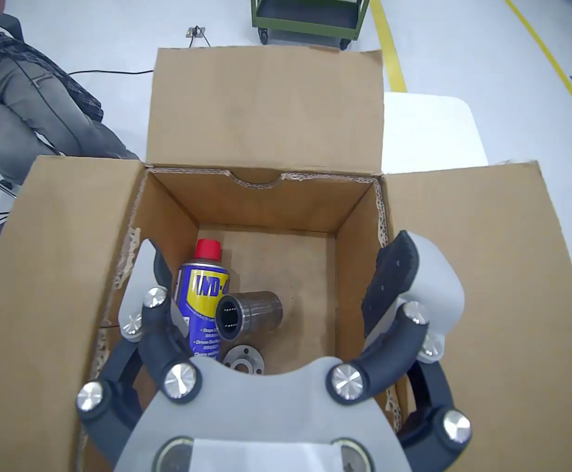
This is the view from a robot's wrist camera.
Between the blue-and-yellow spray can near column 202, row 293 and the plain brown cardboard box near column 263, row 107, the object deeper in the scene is the blue-and-yellow spray can.
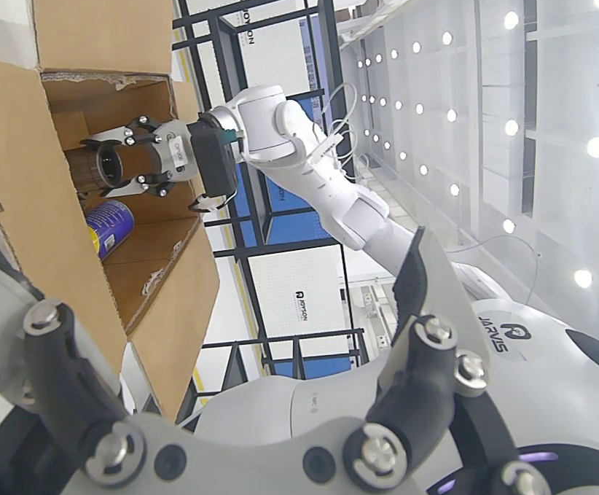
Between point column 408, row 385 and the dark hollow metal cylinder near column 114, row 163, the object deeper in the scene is the dark hollow metal cylinder near column 114, row 163.
